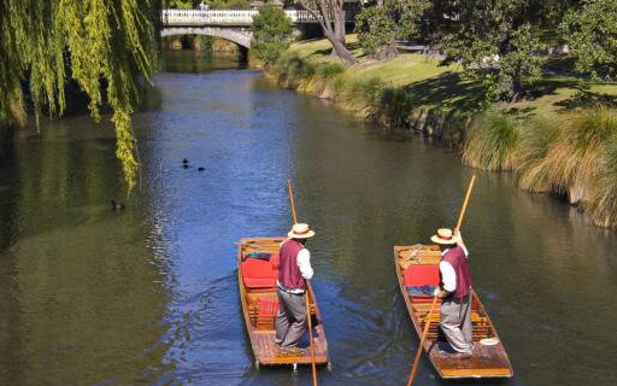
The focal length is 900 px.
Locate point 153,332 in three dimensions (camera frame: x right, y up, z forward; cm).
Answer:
(-245, -220, 1418)

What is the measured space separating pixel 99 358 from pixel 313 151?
1727 centimetres

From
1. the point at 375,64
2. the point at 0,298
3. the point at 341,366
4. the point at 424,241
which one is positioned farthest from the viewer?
the point at 375,64

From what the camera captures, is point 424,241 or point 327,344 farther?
point 424,241

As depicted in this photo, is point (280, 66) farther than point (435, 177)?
Yes

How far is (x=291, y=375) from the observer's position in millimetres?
12415

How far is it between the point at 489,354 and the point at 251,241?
6076 mm

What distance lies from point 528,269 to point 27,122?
2345 cm

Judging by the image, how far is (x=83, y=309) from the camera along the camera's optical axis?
15.1m

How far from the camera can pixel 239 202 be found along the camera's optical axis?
22669 mm

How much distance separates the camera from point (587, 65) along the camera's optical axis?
973 inches

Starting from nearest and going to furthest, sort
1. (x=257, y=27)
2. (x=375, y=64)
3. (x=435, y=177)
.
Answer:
(x=435, y=177)
(x=375, y=64)
(x=257, y=27)

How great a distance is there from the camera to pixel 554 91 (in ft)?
100

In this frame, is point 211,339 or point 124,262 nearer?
point 211,339

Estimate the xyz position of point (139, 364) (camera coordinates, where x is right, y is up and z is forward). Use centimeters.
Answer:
(-244, -247, 1293)

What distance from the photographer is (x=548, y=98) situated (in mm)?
29388

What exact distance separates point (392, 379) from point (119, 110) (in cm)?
582

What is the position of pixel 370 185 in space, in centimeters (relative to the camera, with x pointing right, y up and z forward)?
(169, 21, 2471)

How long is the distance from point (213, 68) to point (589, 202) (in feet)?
144

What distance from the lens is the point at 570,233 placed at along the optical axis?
19953mm

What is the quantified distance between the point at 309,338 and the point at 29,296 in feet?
18.4

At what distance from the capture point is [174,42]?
79.5 metres

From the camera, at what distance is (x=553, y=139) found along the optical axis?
75.1 feet
